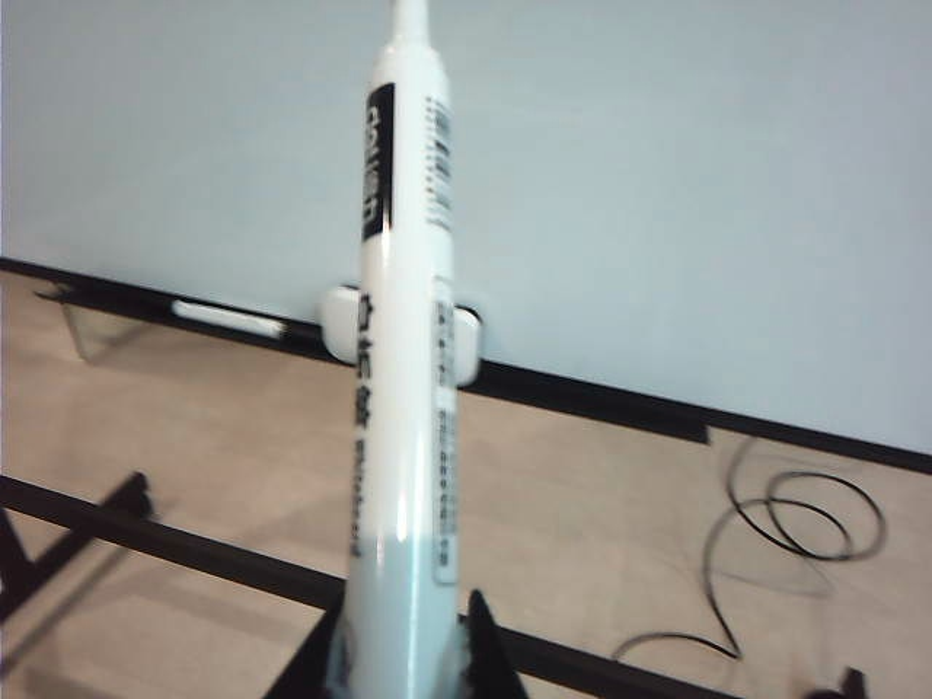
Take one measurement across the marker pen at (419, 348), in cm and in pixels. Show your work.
Actual size ~ 1.4 cm
Edge pixels: (358, 350), (453, 348)
Size in pixels = sqrt((453 - 358)**2 + (350 - 348)**2) = 95 px
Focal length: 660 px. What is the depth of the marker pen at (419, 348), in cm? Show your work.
Depth = focal length * actual size / size in pixels = 660 * 1.4 / 95 = 9.7 cm
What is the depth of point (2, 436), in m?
1.50
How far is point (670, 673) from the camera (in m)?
1.03
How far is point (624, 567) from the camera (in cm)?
119.9
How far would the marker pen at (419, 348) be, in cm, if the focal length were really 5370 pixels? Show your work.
Depth = focal length * actual size / size in pixels = 5370 * 1.4 / 95 = 79.1 cm
